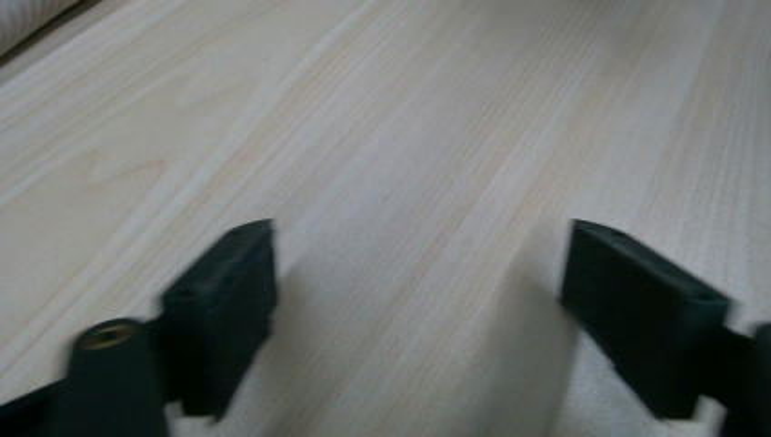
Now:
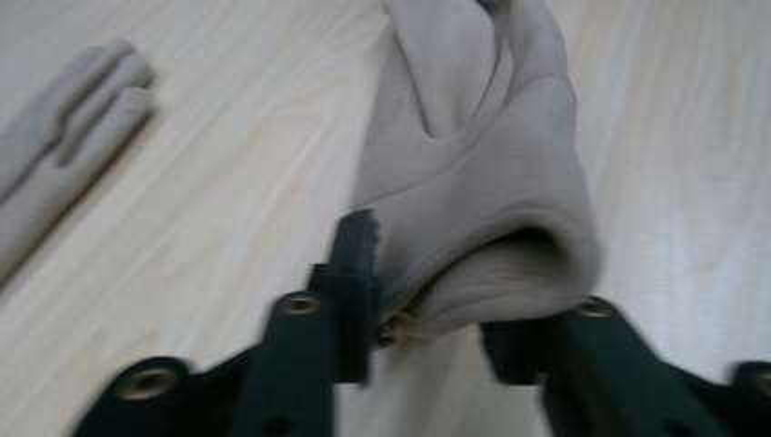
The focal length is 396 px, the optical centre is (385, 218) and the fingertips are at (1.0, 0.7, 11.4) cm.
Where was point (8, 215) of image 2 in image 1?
out of view
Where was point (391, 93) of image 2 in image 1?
out of view
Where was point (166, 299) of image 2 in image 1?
[179, 130]
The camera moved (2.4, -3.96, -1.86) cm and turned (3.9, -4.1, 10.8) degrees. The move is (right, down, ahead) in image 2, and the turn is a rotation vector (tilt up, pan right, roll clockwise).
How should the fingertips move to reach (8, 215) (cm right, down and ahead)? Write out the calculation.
In image 1: out of view, so can't triangulate
Estimated depth ≈ 17.2 cm
Right of the camera ≈ -16.6 cm
Down from the camera ≈ -0.1 cm
From the fingertips = (right, down, depth) − fingertips = (-16.6, -0.1, 17.2) − (1.0, 0.7, 11.4) = (-17.6, -0.8, 5.8) cm
Between the fingers? no
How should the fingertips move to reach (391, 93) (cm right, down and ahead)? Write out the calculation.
In image 1: out of view, so can't triangulate
Estimated depth ≈ 18.3 cm
Right of the camera = (x − centre x) × depth / focal length = (391 − 385) × 18.3 / 396 = 0.3 cm
Down from the camera = (y − centre y) × depth / focal length = (93 − 218) × 18.3 / 396 = -5.8 cm
From the fingertips = (right, down, depth) − fingertips = (0.3, -5.8, 18.3) − (1.0, 0.7, 11.4) = (-0.7, -6.5, 6.9) cm
Between the fingers? no
